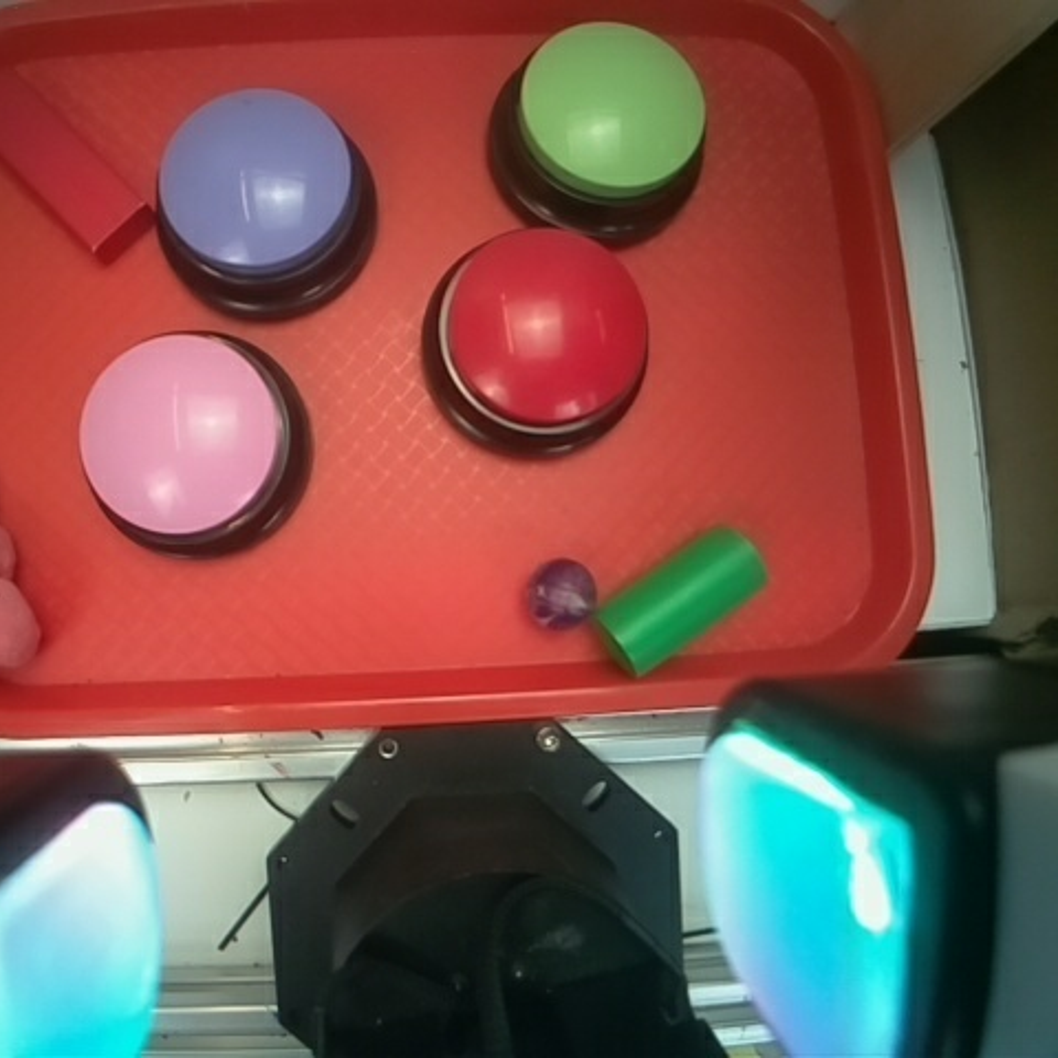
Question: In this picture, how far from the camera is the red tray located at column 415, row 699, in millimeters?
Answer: 270 mm

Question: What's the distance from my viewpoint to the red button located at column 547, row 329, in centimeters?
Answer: 25.2 cm

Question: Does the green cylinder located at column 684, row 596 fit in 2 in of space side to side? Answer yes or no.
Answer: Yes

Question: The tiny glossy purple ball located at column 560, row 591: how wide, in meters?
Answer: 0.025 m

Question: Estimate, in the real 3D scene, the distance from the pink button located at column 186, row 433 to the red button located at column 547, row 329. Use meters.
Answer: 0.130 m

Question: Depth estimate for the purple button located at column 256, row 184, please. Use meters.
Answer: 0.258 m

